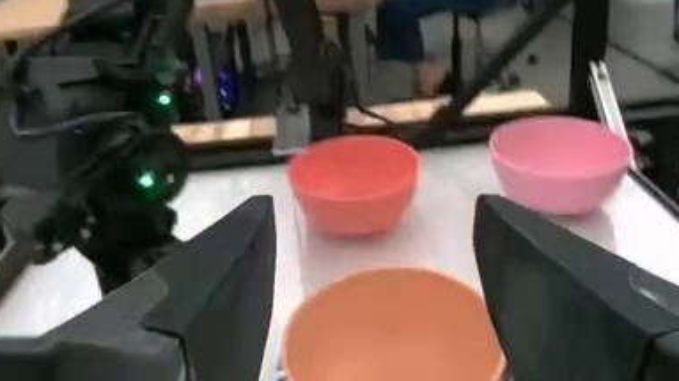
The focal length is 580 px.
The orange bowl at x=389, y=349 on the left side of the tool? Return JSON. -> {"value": false}
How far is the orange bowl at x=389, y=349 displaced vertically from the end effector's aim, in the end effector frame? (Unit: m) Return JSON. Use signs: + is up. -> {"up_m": -0.261}
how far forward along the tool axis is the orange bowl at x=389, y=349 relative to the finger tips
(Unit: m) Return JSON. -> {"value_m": 0.261}
